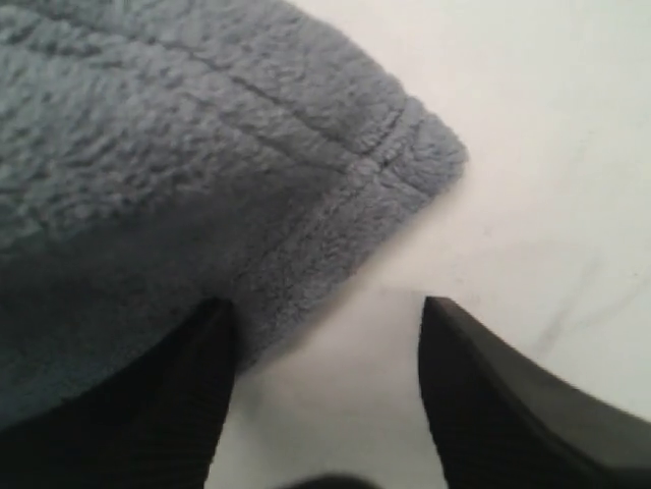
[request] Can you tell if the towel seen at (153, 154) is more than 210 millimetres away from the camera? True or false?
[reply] false
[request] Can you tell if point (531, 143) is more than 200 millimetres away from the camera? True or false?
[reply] false
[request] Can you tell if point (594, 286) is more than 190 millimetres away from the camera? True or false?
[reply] false
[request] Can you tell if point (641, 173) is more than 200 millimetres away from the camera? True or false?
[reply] false
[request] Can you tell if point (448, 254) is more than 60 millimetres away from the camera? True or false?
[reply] true
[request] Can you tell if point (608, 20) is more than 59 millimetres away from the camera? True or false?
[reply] true
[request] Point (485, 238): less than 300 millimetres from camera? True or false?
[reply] true
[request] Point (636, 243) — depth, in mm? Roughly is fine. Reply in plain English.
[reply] Close to 120 millimetres.
